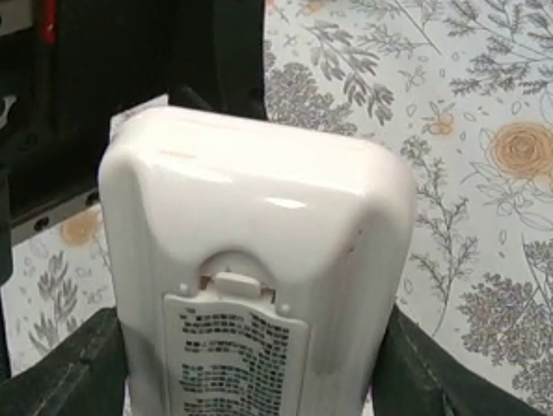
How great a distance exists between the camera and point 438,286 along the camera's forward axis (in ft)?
1.314

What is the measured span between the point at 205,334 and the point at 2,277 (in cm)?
11.7

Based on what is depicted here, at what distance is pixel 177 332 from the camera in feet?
0.400

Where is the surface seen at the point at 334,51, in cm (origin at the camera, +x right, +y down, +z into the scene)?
(3.9, -10.7, 50.7)

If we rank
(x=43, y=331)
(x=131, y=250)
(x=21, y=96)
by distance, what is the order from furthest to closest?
(x=43, y=331) > (x=21, y=96) > (x=131, y=250)

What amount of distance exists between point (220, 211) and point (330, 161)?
0.057 ft

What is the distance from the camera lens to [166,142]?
107mm

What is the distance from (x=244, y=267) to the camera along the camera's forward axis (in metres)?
0.111

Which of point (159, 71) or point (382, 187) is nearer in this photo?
point (382, 187)

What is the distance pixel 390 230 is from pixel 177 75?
0.123 m

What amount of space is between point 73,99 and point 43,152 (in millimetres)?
27

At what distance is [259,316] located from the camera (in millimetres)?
114

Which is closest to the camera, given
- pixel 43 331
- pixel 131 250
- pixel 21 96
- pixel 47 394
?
pixel 47 394

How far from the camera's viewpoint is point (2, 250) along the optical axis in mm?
208

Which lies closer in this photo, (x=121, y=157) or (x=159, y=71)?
(x=121, y=157)

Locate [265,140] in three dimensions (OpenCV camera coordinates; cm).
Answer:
(-0.2, -1.0, 10.8)

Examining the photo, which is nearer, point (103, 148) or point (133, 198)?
point (133, 198)

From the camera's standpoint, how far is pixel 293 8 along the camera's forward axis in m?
0.538

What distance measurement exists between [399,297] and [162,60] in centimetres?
23.6

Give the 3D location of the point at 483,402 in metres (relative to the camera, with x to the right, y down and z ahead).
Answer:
(0.027, 0.025, 0.094)

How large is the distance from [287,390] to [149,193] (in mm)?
43

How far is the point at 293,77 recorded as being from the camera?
50.4 centimetres

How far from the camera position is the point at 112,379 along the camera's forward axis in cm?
12.6
